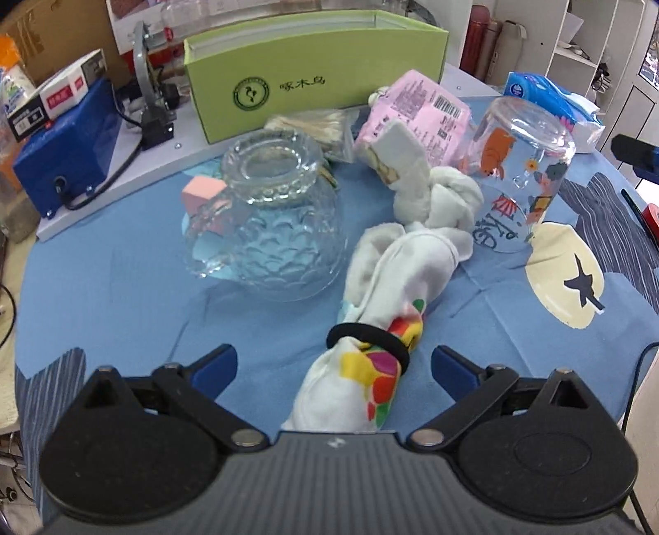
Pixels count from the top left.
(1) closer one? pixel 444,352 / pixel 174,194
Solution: pixel 444,352
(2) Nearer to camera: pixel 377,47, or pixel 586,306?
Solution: pixel 586,306
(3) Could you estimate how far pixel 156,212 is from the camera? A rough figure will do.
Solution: 23 cm
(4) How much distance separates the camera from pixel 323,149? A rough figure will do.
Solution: 24 cm
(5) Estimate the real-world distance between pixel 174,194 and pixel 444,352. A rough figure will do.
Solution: 25 cm
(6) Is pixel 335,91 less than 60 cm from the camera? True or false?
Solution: true
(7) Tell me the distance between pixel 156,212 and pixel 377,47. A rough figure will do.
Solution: 26 cm
